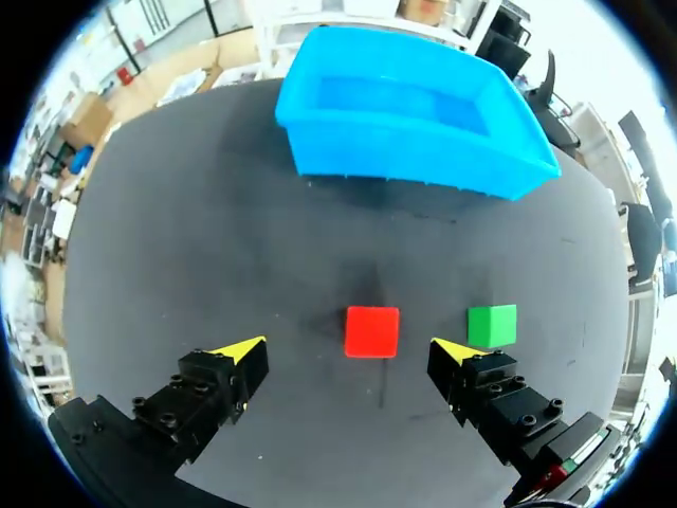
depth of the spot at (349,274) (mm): 157
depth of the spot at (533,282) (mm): 168
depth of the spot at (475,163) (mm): 136
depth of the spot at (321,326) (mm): 149
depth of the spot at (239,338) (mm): 142
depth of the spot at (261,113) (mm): 186
